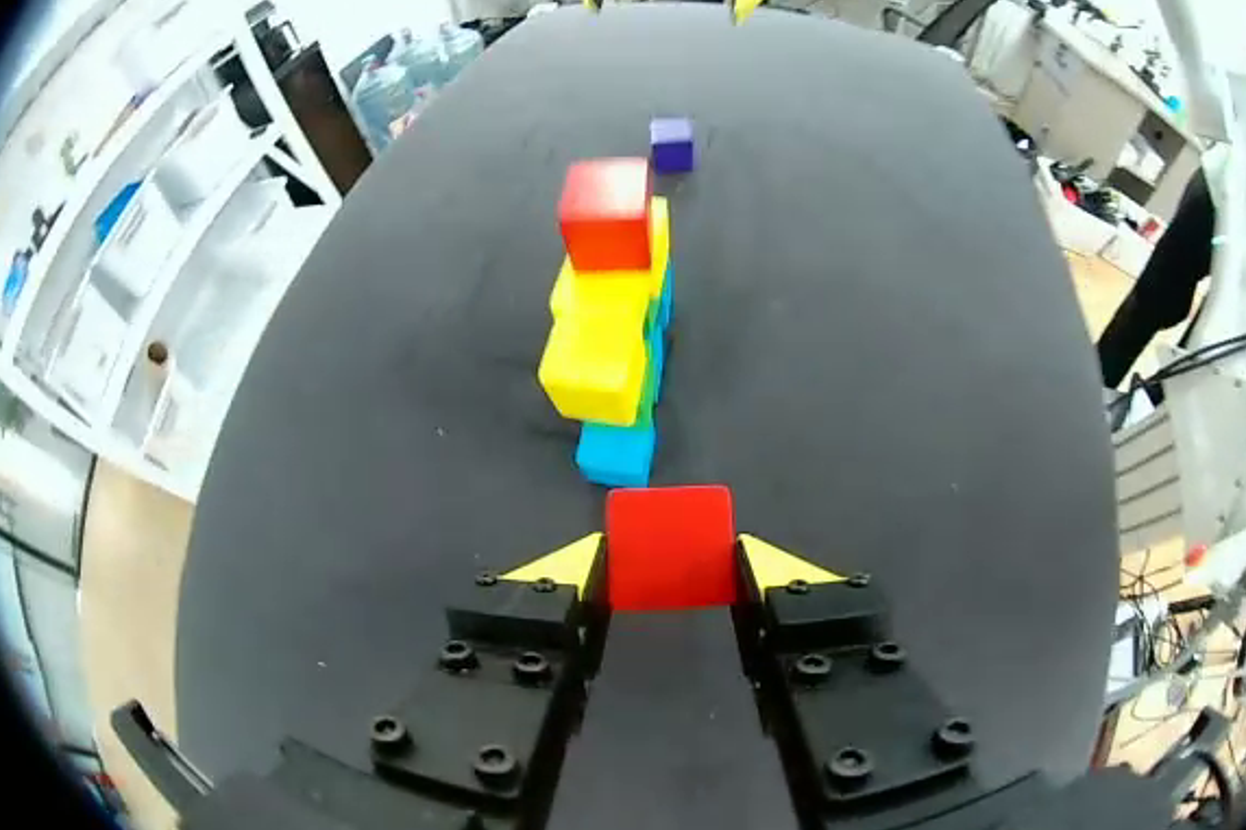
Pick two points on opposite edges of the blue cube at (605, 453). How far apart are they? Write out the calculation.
True size ≈ 3.4 cm
Edge pixels: (576, 453), (652, 453)
Size in pixels = 652 - 576 = 76 px
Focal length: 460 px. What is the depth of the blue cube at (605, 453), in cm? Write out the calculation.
Distance from the camera = focal length * true size / size in pixels = 460 * 3.4 / 76 = 20.6 cm
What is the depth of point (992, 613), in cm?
17.8
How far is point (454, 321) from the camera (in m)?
0.27
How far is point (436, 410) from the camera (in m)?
0.24
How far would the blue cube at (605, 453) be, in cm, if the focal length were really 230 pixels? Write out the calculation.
Distance from the camera = focal length * true size / size in pixels = 230 * 3.4 / 76 = 10.3 cm
